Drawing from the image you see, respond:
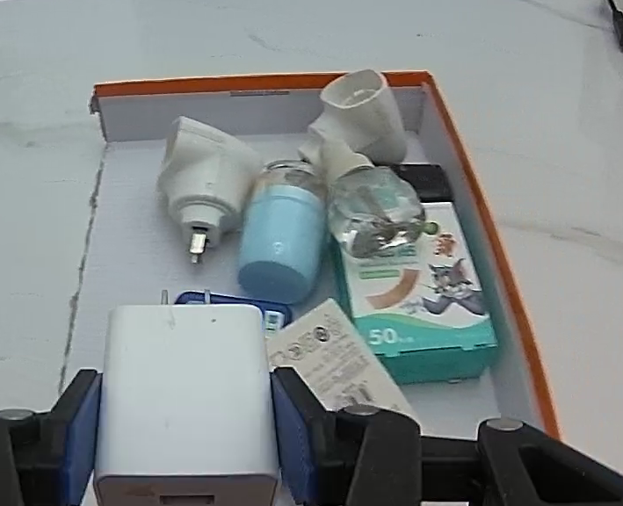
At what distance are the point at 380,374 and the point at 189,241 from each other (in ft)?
0.468

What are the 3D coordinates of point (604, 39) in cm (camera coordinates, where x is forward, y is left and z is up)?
(59.1, -30.4, 20.7)

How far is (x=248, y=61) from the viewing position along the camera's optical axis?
532mm

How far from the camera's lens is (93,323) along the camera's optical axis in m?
0.349

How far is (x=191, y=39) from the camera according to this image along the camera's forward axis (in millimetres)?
556

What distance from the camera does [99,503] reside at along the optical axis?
4.75 inches

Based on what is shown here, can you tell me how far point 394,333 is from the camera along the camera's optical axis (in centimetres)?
31.5

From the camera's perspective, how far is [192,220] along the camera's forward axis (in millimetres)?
361

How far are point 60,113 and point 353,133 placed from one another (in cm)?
23.9

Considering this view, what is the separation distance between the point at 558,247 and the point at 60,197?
13.02 inches

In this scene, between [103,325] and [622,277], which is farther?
[622,277]

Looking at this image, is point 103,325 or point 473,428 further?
point 103,325

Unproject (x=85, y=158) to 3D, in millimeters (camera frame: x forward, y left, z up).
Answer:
(442, 159, 67)

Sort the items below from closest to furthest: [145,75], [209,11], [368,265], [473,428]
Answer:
1. [473,428]
2. [368,265]
3. [145,75]
4. [209,11]

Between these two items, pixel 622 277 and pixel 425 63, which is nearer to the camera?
pixel 622 277

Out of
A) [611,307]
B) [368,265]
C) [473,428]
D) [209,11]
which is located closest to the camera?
[473,428]

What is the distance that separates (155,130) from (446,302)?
240 millimetres

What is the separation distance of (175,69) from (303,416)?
1.511 ft

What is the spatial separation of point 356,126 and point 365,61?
6.58 inches

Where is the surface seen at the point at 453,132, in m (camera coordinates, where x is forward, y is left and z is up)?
(0.400, -0.090, 0.074)

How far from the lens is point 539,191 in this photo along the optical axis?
43.7 centimetres

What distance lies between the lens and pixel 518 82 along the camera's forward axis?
52.6 centimetres

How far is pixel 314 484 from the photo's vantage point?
10.0 centimetres
